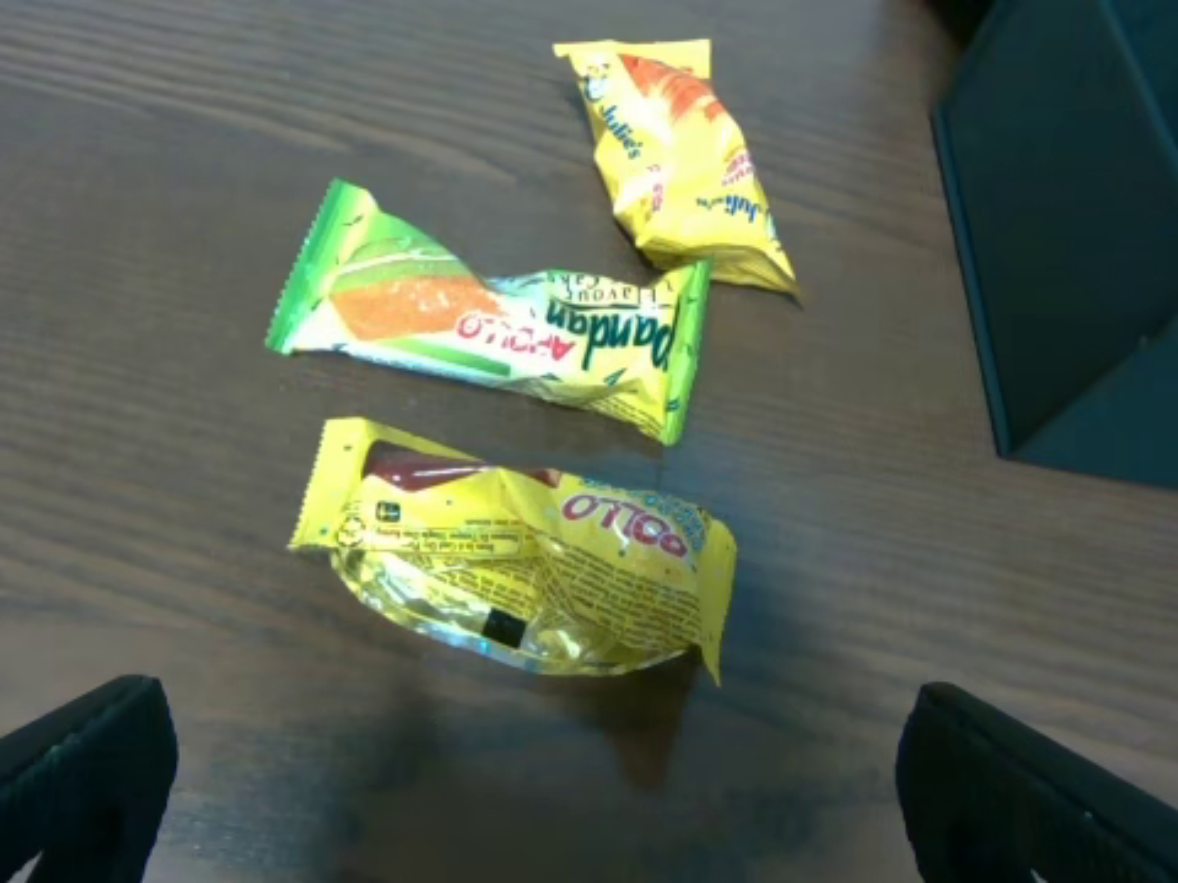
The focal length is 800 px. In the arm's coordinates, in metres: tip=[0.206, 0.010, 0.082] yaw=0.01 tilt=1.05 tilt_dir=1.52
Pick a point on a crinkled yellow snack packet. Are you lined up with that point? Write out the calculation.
Crinkled yellow snack packet: at (560, 572)
Spot straight below the gripper: (478, 835)
Error right in the image ≈ 0.016 m
Error up in the image ≈ 0.053 m
Image right, in the arm's axes = (cos(yaw), sin(yaw)) = (cos(0.01), sin(0.01)) = (1.000, 0.010)
Image up, in the arm's axes = (-sin(yaw), cos(yaw)) = (-0.010, 1.000)
Move = error right · image right + error up · image up = 0.016 · (1.000, 0.010) + 0.053 · (-0.010, 1.000) = (0.015, 0.053) m
New position = tip + move = (0.206, 0.010) + (0.015, 0.053) = (0.221, 0.063) m
Length of the move = √(0.015² + 0.053²) = 0.055 m
Lined up (within 0.02 m)? 0.055 ≥ 0.02, so no
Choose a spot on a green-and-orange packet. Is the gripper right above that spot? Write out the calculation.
Green-and-orange packet: at (577, 339)
Spot straight below the gripper: (478, 835)
Error right in the image ≈ 0.021 m
Error up in the image ≈ 0.124 m
Image right, in the arm's axes = (cos(yaw), sin(yaw)) = (cos(0.01), sin(0.01)) = (1.000, 0.010)
Image up, in the arm's axes = (-sin(yaw), cos(yaw)) = (-0.010, 1.000)
Move = error right · image right + error up · image up = 0.021 · (1.000, 0.010) + 0.124 · (-0.010, 1.000) = (0.020, 0.124) m
New position = tip + move = (0.206, 0.010) + (0.020, 0.124) = (0.226, 0.134) m
Length of the move = √(0.020² + 0.124²) = 0.126 m
Lined up (within 0.02 m)? 0.126 ≥ 0.02, so no
